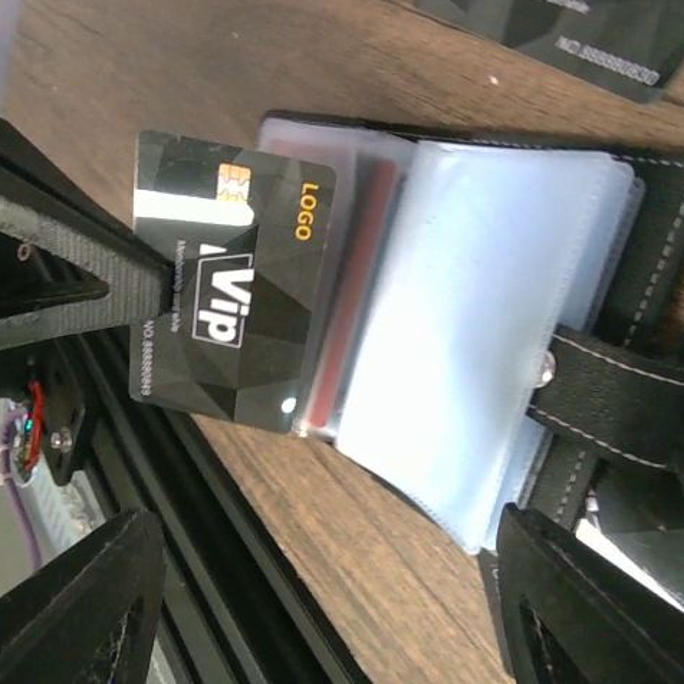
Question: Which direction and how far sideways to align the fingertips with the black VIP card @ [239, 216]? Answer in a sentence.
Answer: The left/right gap between the gripper fingers and the black VIP card @ [239, 216] measures 2.4 centimetres to the left.

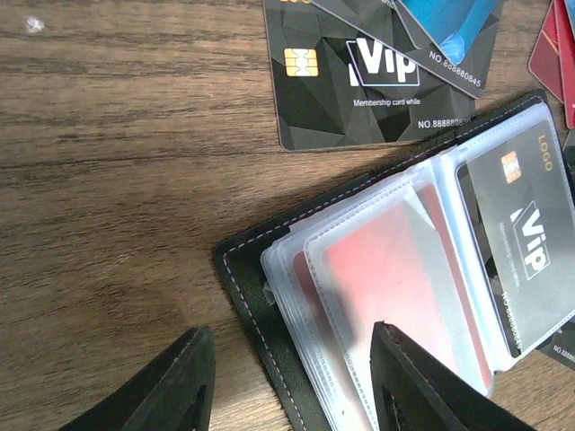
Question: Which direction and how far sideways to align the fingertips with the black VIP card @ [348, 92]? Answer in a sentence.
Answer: The left/right gap between the gripper fingers and the black VIP card @ [348, 92] measures 1.8 centimetres to the right.

